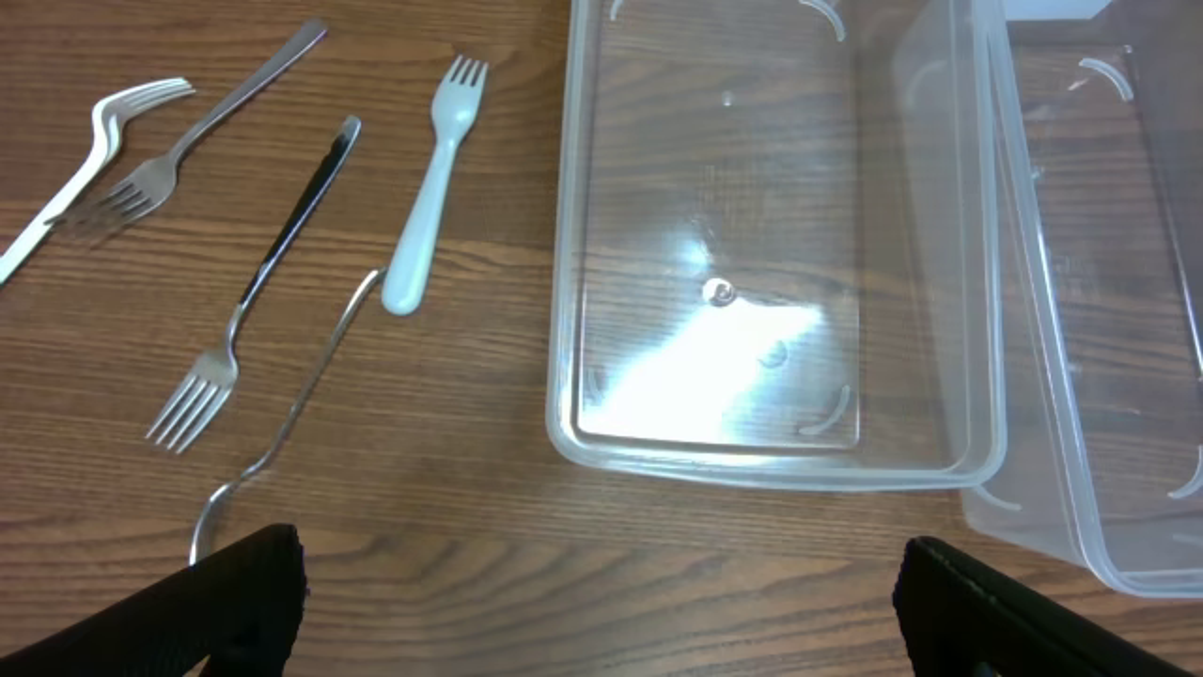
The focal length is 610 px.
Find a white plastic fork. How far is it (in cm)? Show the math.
Position in the image: (457, 96)
Edge pixels: (393, 313), (469, 59)
Size in the image = √((469 − 393)² + (313 − 59)²) = 265 px
Physical size ≈ 15.8 cm
Distance = focal length × physical size ÷ size in the image = 610 × 15.8 ÷ 265 = 36.4 cm
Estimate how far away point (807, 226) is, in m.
0.36
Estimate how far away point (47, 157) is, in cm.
33.7
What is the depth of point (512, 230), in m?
0.35
